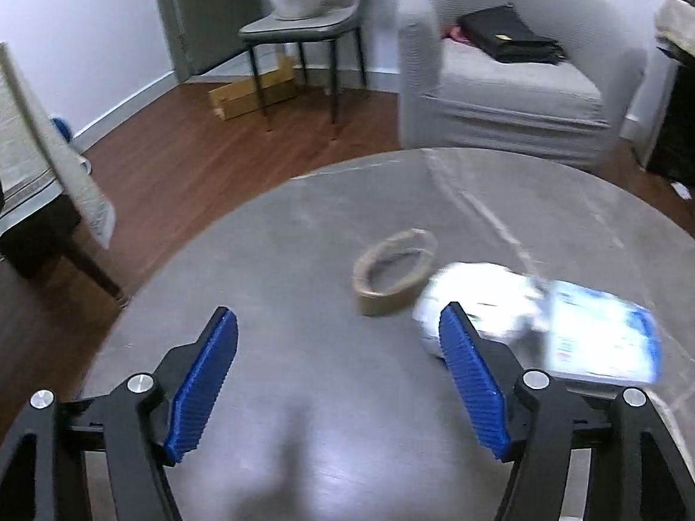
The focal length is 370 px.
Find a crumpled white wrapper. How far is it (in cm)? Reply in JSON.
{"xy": [481, 298], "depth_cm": 15.4}
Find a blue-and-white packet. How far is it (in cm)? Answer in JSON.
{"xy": [603, 335], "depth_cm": 14.4}
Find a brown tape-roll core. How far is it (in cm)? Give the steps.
Location: (394, 271)
Endpoints: (380, 241), (411, 304)
Size in pixels = √((411 - 380)² + (304 - 241)²) = 70 px
True size ≈ 4.3 cm
Depth = focal length · true size / size in pixels = 370 · 4.3 / 70 = 22.7 cm
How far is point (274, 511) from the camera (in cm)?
12.2
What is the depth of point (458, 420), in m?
0.149
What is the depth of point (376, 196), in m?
0.278
